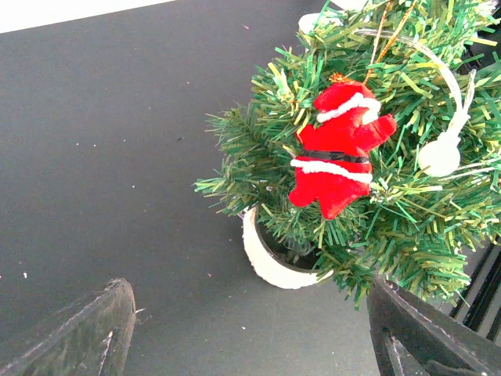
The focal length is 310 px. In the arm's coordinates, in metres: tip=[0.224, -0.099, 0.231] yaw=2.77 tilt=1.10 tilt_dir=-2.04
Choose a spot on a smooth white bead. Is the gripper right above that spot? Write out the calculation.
Smooth white bead: pixel (438, 157)
Where the gripper would land: below the picture
Gap right in the picture ~ 0.072 m
Gap up in the picture ~ 0.056 m
Picture right, in the arm's axes = (cos(yaw), sin(yaw)) = (cos(2.77), sin(2.77)) = (-0.932, 0.363)
Picture up, in the arm's axes = (-sin(yaw), cos(yaw)) = (-0.363, -0.932)
Move = gap right * picture right + gap up * picture up = 0.072 * (-0.932, 0.363) + 0.056 * (-0.363, -0.932) = (-0.087, -0.026) m
New position = tip + move = (0.224, -0.099) + (-0.087, -0.026) = (0.137, -0.125) m
Distance to move = sqrt((-0.087)**2 + (-0.026)**2) = 0.091 m
Lined up (within 0.02 m)? 0.091 >= 0.02, so no
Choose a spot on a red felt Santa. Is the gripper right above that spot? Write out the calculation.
Red felt Santa: pixel (339, 150)
Where the gripper would land: below the picture
Gap right in the picture ~ 0.032 m
Gap up in the picture ~ 0.059 m
Picture right, in the arm's axes = (cos(yaw), sin(yaw)) = (cos(2.77), sin(2.77)) = (-0.932, 0.363)
Picture up, in the arm's axes = (-sin(yaw), cos(yaw)) = (-0.363, -0.932)
Move = gap right * picture right + gap up * picture up = 0.032 * (-0.932, 0.363) + 0.059 * (-0.363, -0.932) = (-0.051, -0.043) m
New position = tip + move = (0.224, -0.099) + (-0.051, -0.043) = (0.173, -0.142) m
Distance to move = sqrt((-0.051)**2 + (-0.043)**2) = 0.067 m
Lined up (within 0.02 m)? 0.067 >= 0.02, so no
